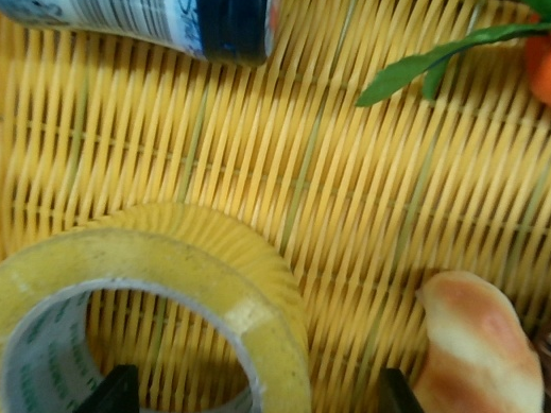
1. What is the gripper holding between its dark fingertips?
Nothing
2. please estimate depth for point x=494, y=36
128 mm
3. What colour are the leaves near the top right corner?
The leaves are green.
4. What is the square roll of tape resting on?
The roll is round, not square; it rests on a woven surface.
